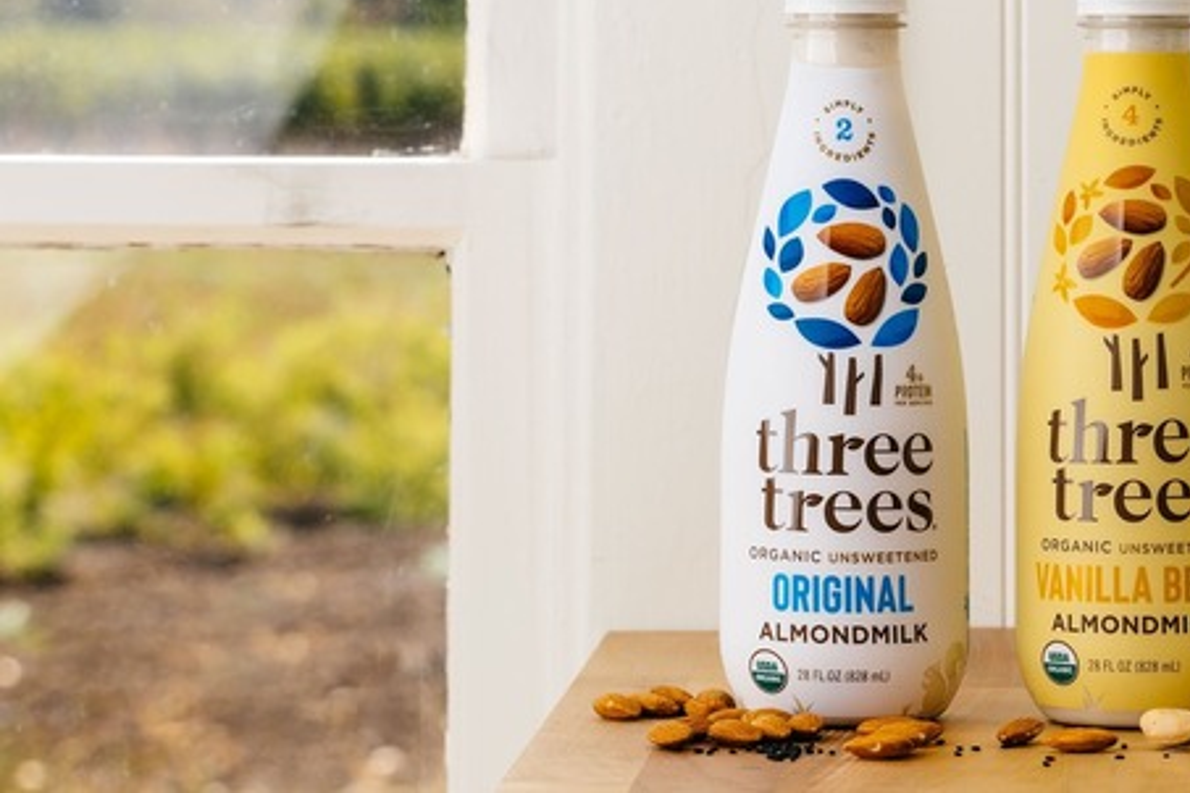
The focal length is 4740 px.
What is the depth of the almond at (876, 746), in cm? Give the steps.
Opposite edges: (843, 748), (918, 748)
Real size ≈ 2.4 cm
Apparent size = 918 − 843 = 75 px
Depth = focal length × real size ÷ apparent size = 4740 × 2.4 ÷ 75 = 151.7 cm
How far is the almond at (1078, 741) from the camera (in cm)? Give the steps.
Opposite edges: (1039, 741), (1118, 741)
Real size ≈ 2.6 cm
Apparent size = 1118 − 1039 = 79 px
Depth = focal length × real size ÷ apparent size = 4740 × 2.6 ÷ 79 = 156.0 cm
